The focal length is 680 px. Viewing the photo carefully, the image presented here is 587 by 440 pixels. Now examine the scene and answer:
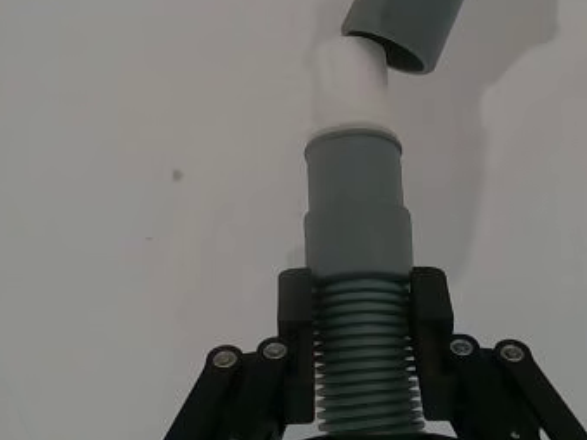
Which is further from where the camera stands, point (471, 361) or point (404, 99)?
point (404, 99)

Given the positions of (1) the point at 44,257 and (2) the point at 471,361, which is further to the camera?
(1) the point at 44,257

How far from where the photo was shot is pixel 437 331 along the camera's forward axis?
15.2cm

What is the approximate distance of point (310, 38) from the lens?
1.038ft

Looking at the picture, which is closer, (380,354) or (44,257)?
(380,354)

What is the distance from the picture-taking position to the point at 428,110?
0.931 feet

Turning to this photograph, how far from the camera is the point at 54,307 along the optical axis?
1.005 feet

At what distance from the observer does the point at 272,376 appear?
0.143 metres

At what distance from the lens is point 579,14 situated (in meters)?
0.279

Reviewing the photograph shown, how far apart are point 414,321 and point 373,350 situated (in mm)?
12

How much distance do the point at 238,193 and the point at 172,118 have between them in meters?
0.054

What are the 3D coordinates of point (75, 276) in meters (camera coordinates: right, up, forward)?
(-0.096, -0.025, 0.309)

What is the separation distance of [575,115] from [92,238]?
214mm

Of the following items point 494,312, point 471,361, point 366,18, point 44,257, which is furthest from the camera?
point 44,257

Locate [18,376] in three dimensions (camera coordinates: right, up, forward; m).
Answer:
(-0.118, -0.067, 0.300)

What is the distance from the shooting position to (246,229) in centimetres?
29.0

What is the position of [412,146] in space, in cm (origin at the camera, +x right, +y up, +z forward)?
(5.0, 3.0, 28.0)

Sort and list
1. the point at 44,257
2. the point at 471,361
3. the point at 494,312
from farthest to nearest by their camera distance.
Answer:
1. the point at 44,257
2. the point at 494,312
3. the point at 471,361

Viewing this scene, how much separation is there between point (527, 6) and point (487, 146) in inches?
2.74

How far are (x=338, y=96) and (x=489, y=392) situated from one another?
8.2cm

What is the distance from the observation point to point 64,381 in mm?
292

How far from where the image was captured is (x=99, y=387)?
11.26 inches

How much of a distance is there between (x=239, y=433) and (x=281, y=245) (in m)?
0.159
